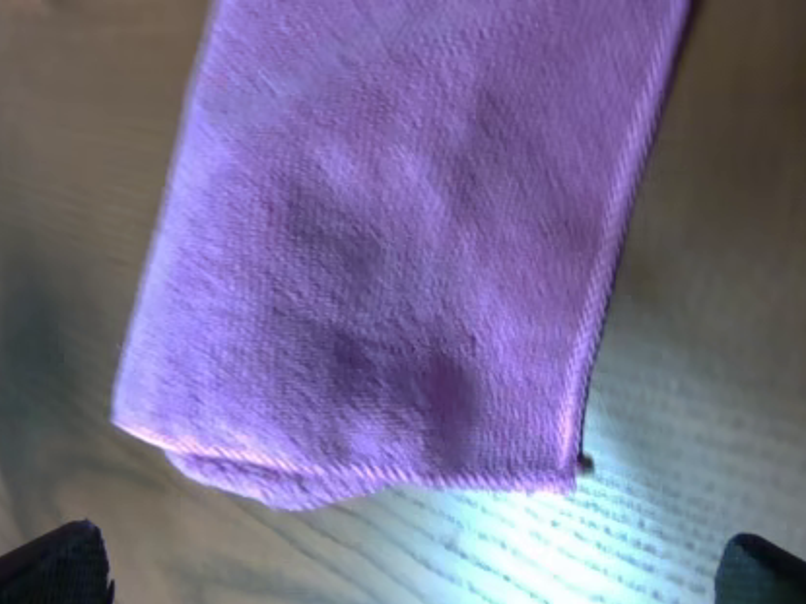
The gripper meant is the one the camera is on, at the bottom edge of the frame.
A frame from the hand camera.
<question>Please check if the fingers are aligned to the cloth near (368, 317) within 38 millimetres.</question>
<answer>Yes</answer>
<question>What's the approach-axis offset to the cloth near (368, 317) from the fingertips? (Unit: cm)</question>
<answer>7.2 centimetres or so.</answer>
